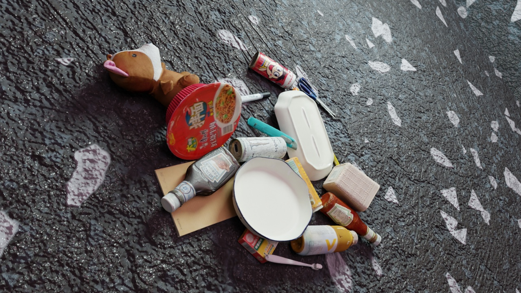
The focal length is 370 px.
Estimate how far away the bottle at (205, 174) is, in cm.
79.9
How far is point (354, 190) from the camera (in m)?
0.971
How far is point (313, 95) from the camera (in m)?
1.153
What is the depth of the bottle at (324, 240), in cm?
91.7
